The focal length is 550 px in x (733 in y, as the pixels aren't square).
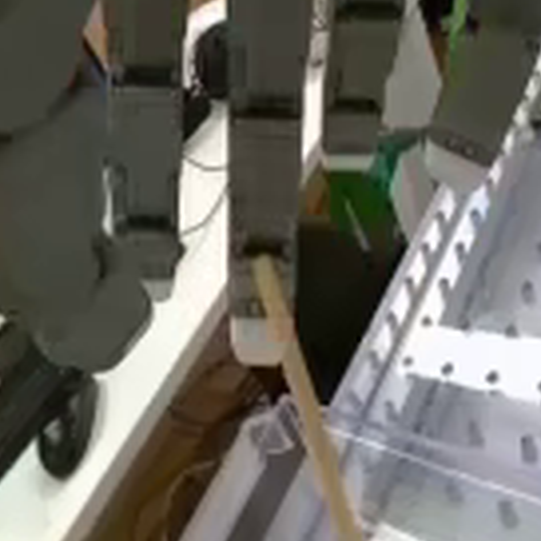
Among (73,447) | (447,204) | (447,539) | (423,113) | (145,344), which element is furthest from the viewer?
(423,113)

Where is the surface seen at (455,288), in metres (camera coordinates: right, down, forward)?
(0.112, 0.008, 0.337)

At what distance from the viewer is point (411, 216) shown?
124.6 cm

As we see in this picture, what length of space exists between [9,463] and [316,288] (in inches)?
22.86

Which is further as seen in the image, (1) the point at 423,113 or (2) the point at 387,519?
(1) the point at 423,113

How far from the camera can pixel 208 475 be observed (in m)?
1.568

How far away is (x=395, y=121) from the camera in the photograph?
927mm

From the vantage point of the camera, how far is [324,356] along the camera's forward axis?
101.4 cm

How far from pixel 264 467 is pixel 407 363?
0.371ft

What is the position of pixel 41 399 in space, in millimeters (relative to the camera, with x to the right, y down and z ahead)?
(-291, 124, 675)

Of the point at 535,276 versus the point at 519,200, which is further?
the point at 519,200

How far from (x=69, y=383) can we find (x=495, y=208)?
1.551 feet

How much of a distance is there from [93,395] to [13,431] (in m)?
0.140

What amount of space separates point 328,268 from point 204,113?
319 millimetres

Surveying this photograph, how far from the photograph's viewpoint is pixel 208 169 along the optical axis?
2.903 ft

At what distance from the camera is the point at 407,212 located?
1243mm

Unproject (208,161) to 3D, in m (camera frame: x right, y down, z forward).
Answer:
(-0.104, -0.138, 0.913)

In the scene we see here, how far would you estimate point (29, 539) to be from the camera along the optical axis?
524mm

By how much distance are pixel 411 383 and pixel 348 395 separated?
0.037 meters

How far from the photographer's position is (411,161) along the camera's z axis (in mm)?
1236

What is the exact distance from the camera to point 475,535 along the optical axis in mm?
218

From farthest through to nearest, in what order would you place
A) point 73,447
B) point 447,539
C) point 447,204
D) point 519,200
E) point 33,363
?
1. point 33,363
2. point 73,447
3. point 447,204
4. point 519,200
5. point 447,539
